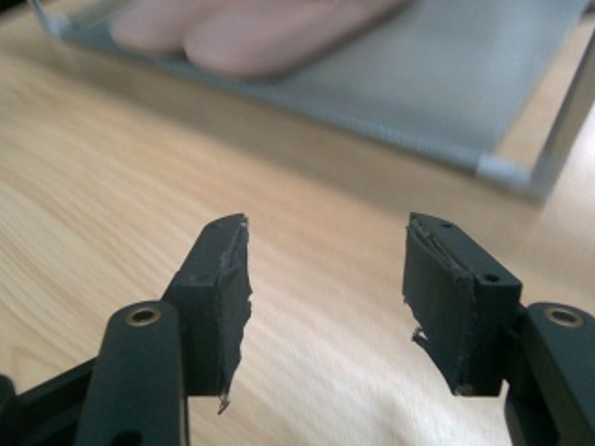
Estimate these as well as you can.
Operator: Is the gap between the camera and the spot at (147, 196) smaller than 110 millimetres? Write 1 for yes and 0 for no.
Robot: 0
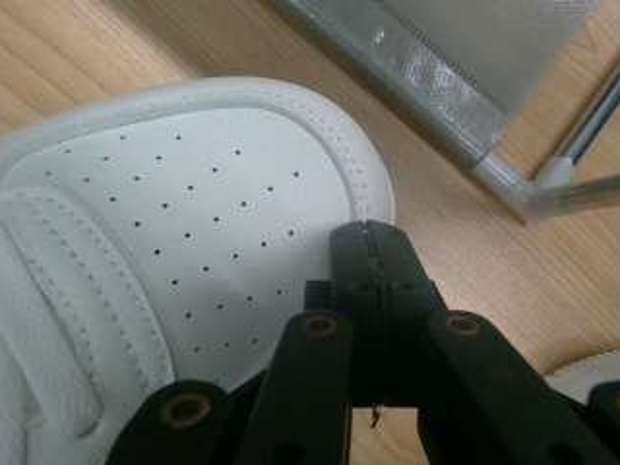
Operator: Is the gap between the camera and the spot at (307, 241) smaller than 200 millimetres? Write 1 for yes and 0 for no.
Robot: 1
